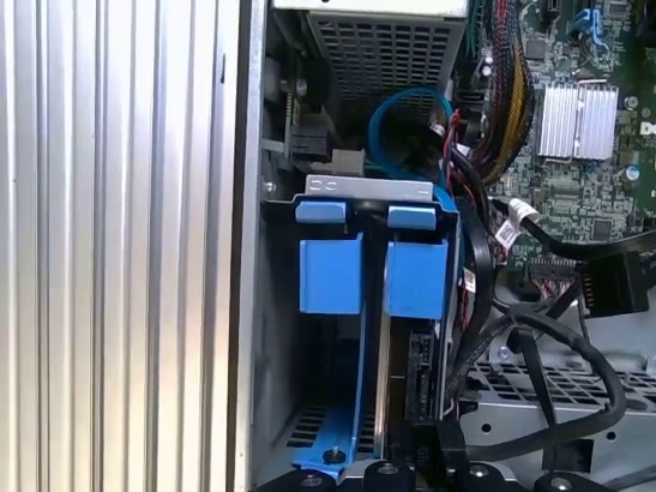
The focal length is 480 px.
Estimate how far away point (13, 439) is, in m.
0.336
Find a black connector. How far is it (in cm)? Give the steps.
Position in the image: (614, 282)
Edges: (583, 290), (643, 280)
Apparent size = √((643 - 583)² + (290 - 280)²) = 61 px
Physical size ≈ 1.4 cm
Depth = focal length · physical size / apparent size = 480 · 1.4 / 61 = 11.0 cm
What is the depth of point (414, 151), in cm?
23.6
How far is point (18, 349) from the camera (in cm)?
33.0
